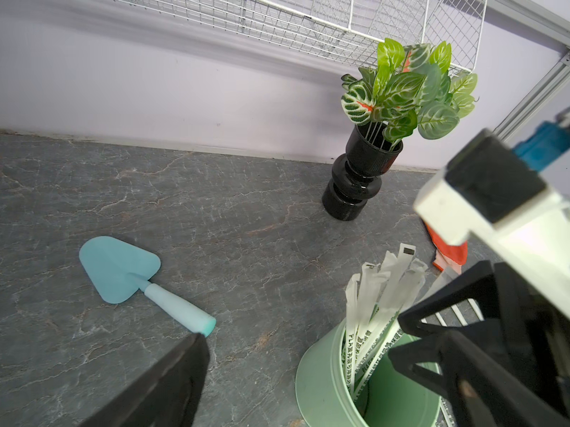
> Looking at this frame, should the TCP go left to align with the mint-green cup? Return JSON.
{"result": false}
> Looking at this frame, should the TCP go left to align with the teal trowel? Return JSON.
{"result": true}
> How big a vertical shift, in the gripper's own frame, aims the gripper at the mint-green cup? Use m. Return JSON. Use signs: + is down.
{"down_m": 0.183}
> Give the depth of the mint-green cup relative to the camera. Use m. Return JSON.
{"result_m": 0.233}
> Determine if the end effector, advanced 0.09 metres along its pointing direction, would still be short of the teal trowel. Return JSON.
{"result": true}
